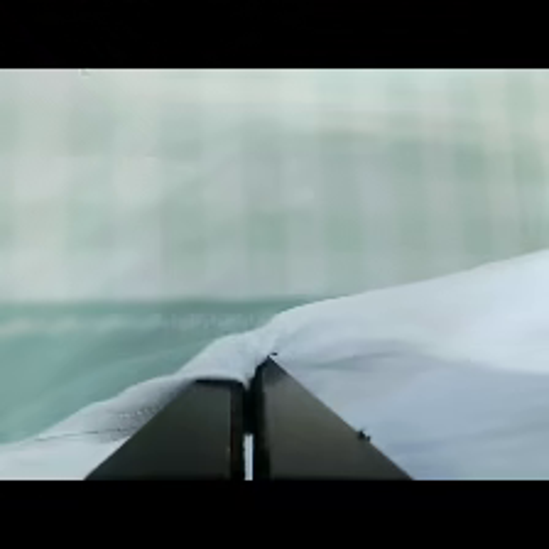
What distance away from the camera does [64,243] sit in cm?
47.4

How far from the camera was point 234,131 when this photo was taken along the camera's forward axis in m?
0.542

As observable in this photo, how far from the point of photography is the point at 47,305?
459 millimetres

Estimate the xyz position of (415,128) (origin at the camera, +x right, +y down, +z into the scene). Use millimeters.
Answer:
(165, -161, 608)

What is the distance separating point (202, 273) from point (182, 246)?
0.094ft

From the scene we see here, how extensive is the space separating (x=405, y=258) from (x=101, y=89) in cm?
32.2

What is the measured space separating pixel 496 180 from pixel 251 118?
0.908ft

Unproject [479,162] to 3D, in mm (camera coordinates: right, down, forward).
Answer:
(238, -129, 626)

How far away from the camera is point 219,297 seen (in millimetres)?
506

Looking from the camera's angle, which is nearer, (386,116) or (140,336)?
(140,336)

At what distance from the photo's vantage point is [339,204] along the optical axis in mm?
564

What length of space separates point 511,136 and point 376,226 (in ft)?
0.688

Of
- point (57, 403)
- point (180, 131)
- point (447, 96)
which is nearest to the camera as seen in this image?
point (57, 403)

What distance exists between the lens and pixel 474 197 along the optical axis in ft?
2.019

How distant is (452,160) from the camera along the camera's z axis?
0.615 meters

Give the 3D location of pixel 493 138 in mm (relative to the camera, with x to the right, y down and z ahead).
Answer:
(259, -159, 639)

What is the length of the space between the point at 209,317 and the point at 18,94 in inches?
9.54

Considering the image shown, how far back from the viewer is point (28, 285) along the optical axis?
0.458m

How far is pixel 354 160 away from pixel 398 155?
0.168 ft

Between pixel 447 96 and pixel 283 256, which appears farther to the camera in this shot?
pixel 447 96

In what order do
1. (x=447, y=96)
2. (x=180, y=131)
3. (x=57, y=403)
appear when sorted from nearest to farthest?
(x=57, y=403)
(x=180, y=131)
(x=447, y=96)

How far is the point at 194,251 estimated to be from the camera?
50.8cm

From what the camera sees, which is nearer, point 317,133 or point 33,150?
point 33,150
